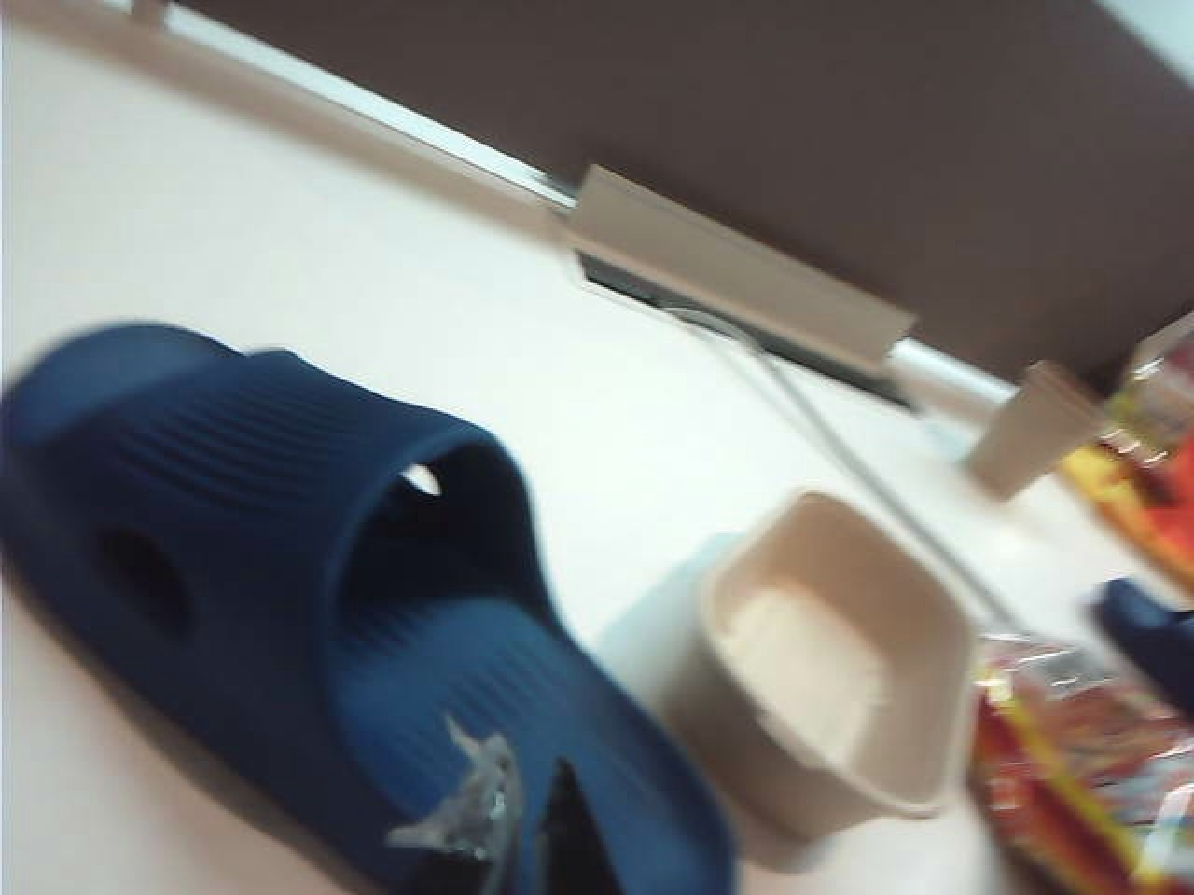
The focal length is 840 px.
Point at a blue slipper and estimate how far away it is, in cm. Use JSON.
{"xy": [258, 578], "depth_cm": 20.3}
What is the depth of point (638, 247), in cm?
70.6
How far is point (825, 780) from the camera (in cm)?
26.7
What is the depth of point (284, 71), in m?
0.62
